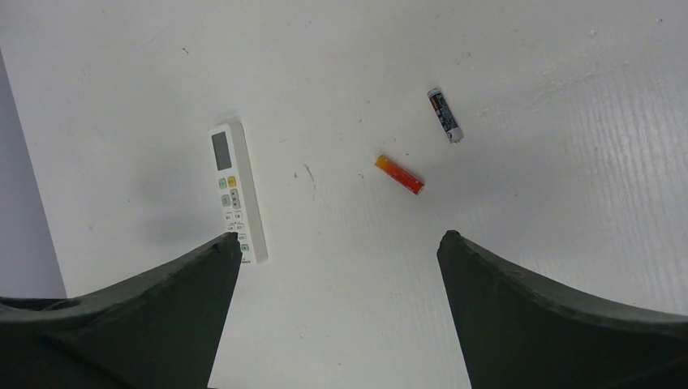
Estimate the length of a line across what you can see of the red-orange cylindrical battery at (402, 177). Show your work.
True size ≈ 4.4 cm
Edges: (377, 159), (421, 190)
Size in pixels = √((421 − 377)² + (190 − 159)²) = 54 px
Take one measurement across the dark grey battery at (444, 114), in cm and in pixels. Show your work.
True size ≈ 4.3 cm
Edges: (431, 89), (458, 141)
Size in pixels = √((458 − 431)² + (141 − 89)²) = 59 px
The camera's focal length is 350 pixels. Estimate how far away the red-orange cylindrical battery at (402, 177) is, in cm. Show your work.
Depth = focal length × true size / size in pixels = 350 × 4.4 / 54 = 28.5 cm
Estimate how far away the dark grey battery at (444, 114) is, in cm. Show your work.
Depth = focal length × true size / size in pixels = 350 × 4.3 / 59 = 25.5 cm
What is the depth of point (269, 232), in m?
0.372
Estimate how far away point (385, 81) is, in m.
0.284
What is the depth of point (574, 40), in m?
0.219
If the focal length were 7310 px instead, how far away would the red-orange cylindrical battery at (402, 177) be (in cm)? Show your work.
Depth = focal length × true size / size in pixels = 7310 × 4.4 / 54 = 595.6 cm
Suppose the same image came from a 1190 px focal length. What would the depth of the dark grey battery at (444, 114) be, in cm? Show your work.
Depth = focal length × true size / size in pixels = 1190 × 4.3 / 59 = 86.7 cm
